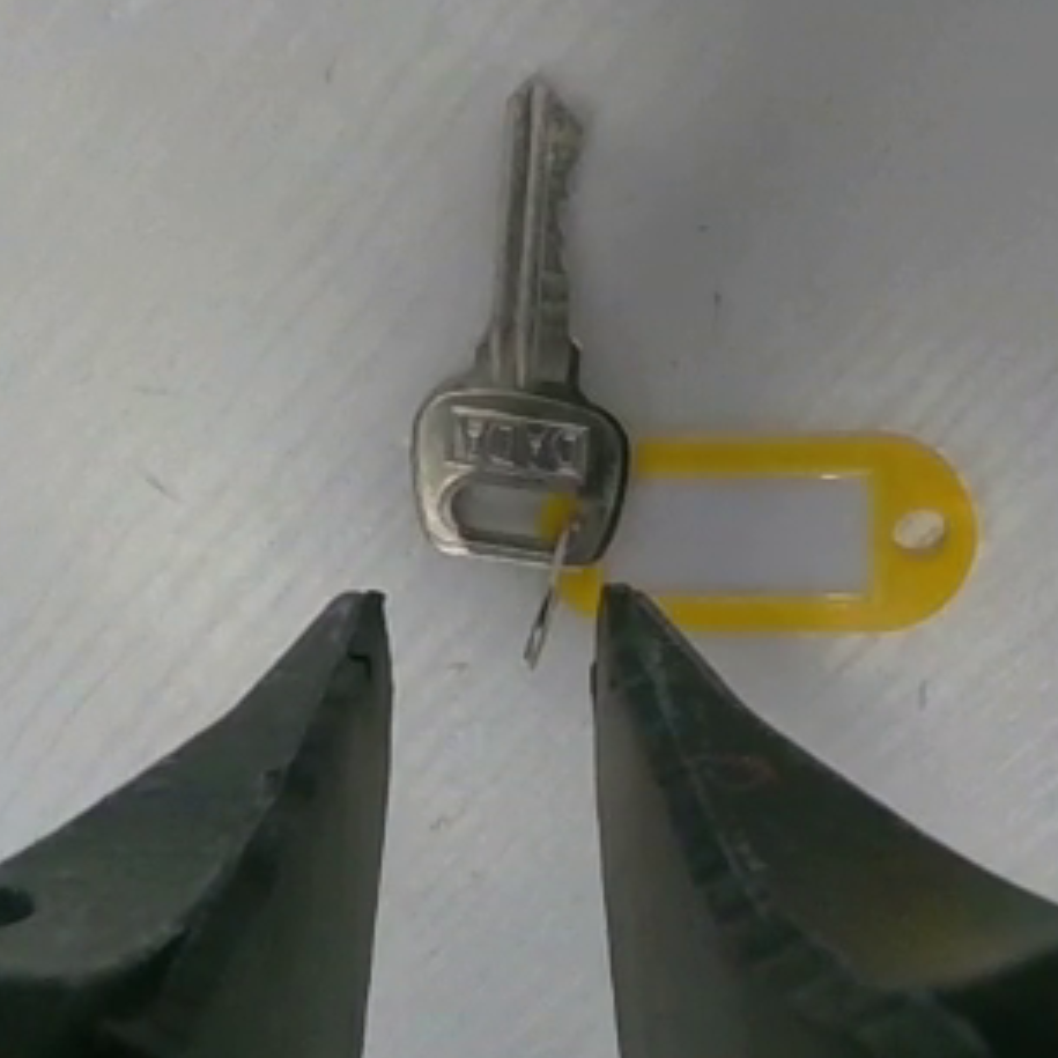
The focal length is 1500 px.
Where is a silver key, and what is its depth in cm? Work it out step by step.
Position in the image: (515, 445)
Edges: (520, 91), (520, 560)
Size in the image = 560 - 91 = 469 px
Real size ≈ 5.2 cm
Distance = focal length * real size / size in the image = 1500 * 5.2 / 469 = 16.6 cm
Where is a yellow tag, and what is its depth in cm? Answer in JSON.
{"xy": [924, 518], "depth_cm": 16.9}
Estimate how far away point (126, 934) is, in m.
0.069
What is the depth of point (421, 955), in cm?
19.0
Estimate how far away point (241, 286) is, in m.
0.170
